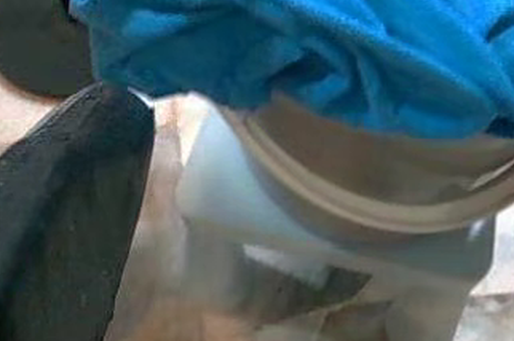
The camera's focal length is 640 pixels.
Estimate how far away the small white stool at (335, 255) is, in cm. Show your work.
True size ≈ 31.2 cm
Endpoints: (177, 195), (464, 305)
Size in pixels = √((464 - 177)² + (305 - 195)²) = 307 px
Depth = focal length × true size / size in pixels = 640 × 31.2 / 307 = 65.0 cm
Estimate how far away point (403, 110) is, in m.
0.269
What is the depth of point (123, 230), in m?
0.091
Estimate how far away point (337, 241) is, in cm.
57.3
